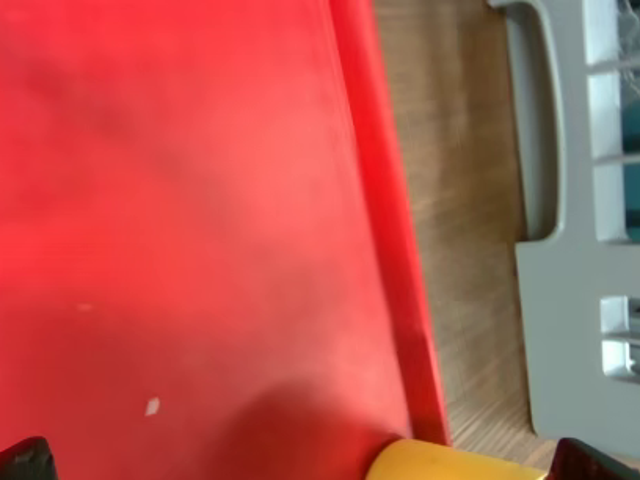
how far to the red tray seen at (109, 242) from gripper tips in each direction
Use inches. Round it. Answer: left: 3 inches, then up: 0 inches, then forward: 4 inches
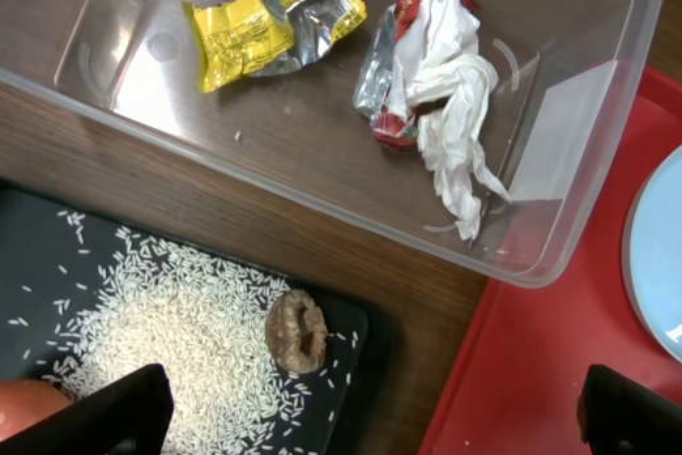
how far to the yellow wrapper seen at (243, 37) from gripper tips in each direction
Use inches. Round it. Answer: left: 3 inches, then up: 3 inches, then forward: 8 inches
